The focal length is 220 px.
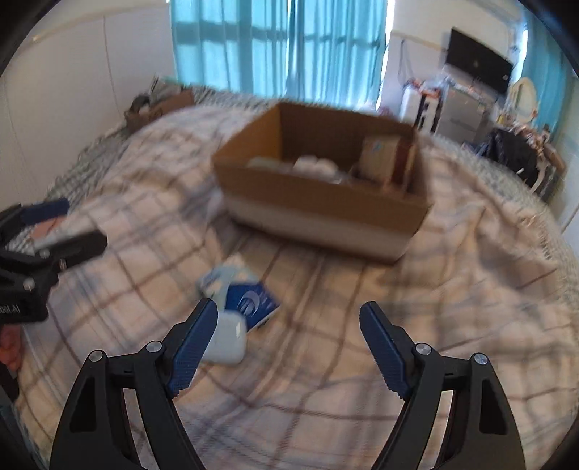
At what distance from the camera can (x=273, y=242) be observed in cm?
27.1

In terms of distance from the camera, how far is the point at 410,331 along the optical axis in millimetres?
180

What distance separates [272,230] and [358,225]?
10.2 centimetres

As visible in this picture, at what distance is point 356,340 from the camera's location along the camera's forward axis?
7.60 inches

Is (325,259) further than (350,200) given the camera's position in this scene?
Yes

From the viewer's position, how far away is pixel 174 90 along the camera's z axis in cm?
49.6

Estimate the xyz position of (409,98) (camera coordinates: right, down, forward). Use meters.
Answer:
(0.981, -1.173, 1.335)

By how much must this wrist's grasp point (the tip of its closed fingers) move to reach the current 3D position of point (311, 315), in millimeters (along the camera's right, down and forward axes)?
(21, 36, 86)

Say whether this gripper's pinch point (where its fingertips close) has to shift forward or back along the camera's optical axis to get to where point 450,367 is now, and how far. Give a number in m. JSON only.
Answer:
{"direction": "back", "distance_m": 0.072}

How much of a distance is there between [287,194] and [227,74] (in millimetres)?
1315

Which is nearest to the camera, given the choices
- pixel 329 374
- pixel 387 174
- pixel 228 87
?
pixel 329 374

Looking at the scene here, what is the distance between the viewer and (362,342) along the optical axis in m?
0.19

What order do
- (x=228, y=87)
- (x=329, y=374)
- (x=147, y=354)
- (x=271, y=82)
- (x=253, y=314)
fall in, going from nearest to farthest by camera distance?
(x=147, y=354) → (x=329, y=374) → (x=253, y=314) → (x=228, y=87) → (x=271, y=82)

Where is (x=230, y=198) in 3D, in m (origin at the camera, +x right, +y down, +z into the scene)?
(-0.066, -0.050, 0.242)

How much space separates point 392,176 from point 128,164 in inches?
16.62

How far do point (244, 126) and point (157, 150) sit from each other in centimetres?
21.0

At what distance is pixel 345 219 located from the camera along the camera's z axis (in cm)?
20.4

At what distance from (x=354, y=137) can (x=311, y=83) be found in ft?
7.32

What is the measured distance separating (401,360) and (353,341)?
0.14 meters

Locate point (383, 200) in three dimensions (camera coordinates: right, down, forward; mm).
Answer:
(79, -35, 172)

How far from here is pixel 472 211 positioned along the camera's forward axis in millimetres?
250

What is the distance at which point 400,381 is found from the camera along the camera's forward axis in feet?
0.20

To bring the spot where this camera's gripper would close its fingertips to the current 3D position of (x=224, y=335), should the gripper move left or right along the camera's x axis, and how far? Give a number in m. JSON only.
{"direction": "left", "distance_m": 0.057}

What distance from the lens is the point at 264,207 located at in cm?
23.1

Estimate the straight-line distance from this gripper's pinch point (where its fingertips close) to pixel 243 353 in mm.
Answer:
83

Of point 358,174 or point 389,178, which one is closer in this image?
point 389,178
